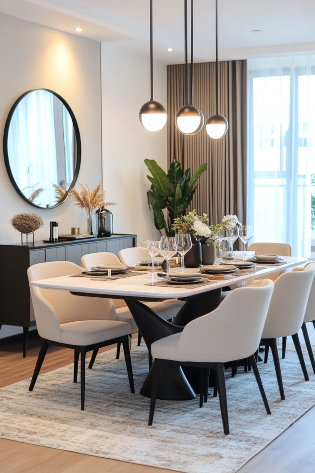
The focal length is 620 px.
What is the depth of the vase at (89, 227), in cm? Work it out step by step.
Edge pixels: (89, 218), (89, 236)
Physical size: about 17.0 cm
Size in the image = 236 - 218 = 18 px
Distance from the camera = focal length * physical size / size in the image = 620 * 17.0 / 18 = 585.6 cm
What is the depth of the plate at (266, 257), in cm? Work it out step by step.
Edge pixels: (252, 258), (279, 258)
Physical size: about 19.2 cm
Size in the image = 279 - 252 = 27 px
Distance from the camera = focal length * physical size / size in the image = 620 * 19.2 / 27 = 440.9 cm
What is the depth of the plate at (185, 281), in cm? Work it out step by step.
Edge pixels: (165, 282), (205, 280)
Physical size: about 22.0 cm
Size in the image = sqrt((205 - 165)^2 + (282 - 280)^2) = 40 px
Distance from the camera = focal length * physical size / size in the image = 620 * 22.0 / 40 = 341.0 cm
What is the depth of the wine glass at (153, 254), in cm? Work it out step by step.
Edge pixels: (153, 240), (153, 282)
Physical size: about 24.9 cm
Size in the image = 282 - 240 = 42 px
Distance from the camera = focal length * physical size / size in the image = 620 * 24.9 / 42 = 367.6 cm
